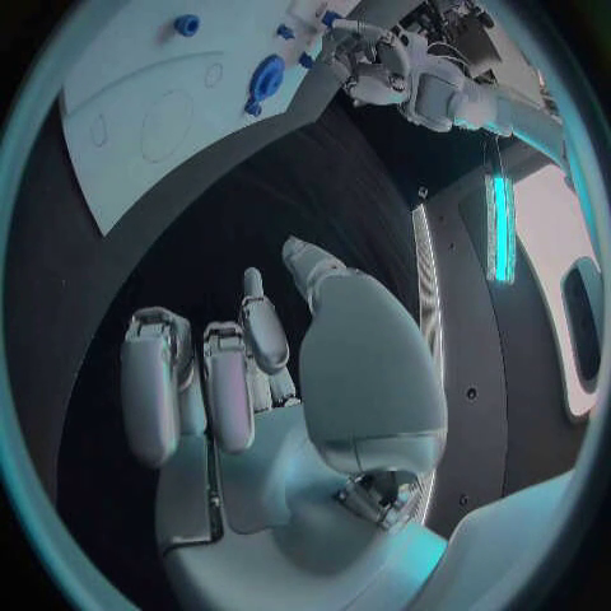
What is the distance between the camera and the surface at x=197, y=155? Report lengths in millimeters.
184
State how much farther from the camera the surface at x=205, y=163 is than the surface at x=168, y=166. Report lengths in millimeters.
77
In this image, is the surface at x=218, y=133 over 400 mm away from the camera? Write 1 for yes and 0 for no.
0
In this image, is the surface at x=172, y=177 over 70 mm away from the camera? Write 1 for yes and 0 for no.
1
what's the real distance the surface at x=197, y=155 to the surface at x=173, y=154
Report lengths in millimeters.
62
Depth of the surface at x=173, y=154 from the viewer? Report lengths in millimeters.
132
How far apart are the surface at x=168, y=166 and the surface at x=205, y=163 in real space, point to point? Report lengths in millimeters.
94
how far the surface at x=218, y=133 from the surface at x=172, y=177
Report lengths in millimeters.
79
